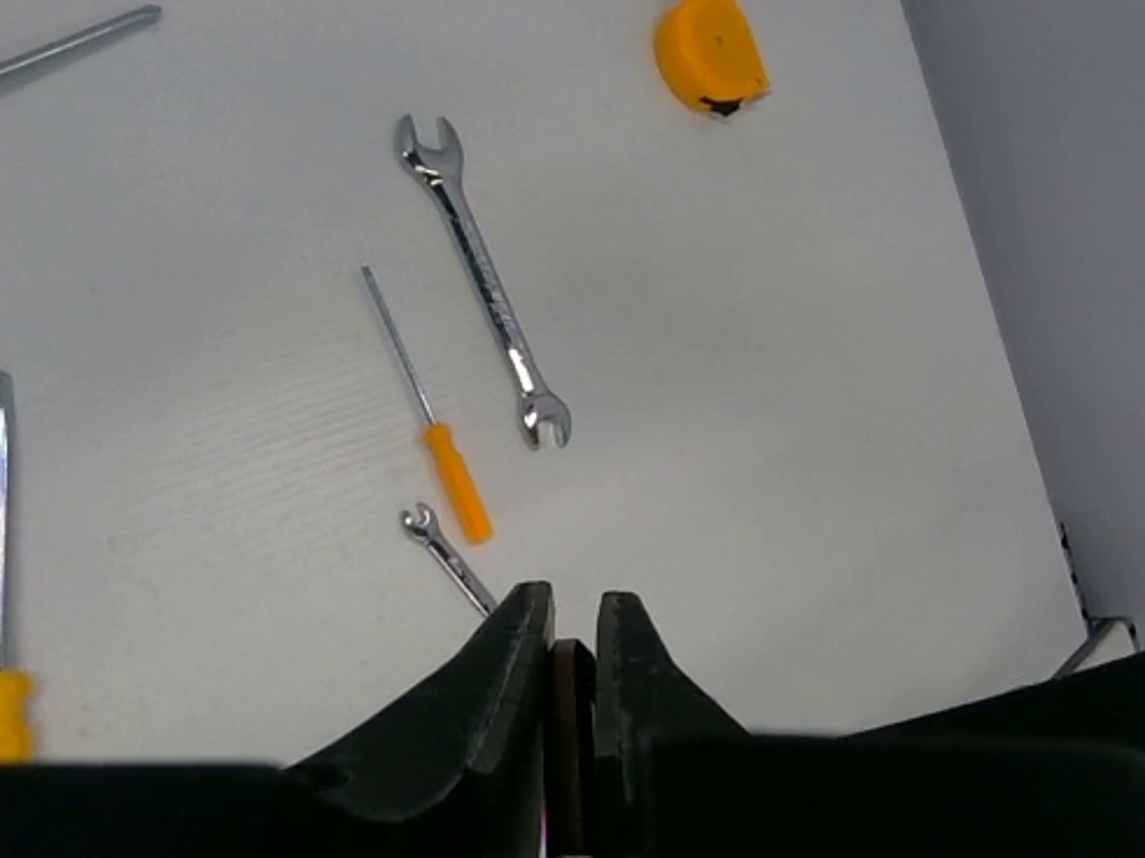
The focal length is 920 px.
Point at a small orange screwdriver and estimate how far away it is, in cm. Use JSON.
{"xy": [455, 476], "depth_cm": 36.4}
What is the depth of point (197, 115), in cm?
32.4
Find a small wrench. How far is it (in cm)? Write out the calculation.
Pixel: (434, 164)
Edges: (430, 150), (562, 446)
Size in the image = sqrt((562 - 430)^2 + (446 - 150)^2) = 324 px
True size ≈ 13.5 cm
Depth = focal length * true size / size in the image = 920 * 13.5 / 324 = 38.3 cm
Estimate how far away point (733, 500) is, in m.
0.464
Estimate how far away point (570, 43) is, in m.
0.426
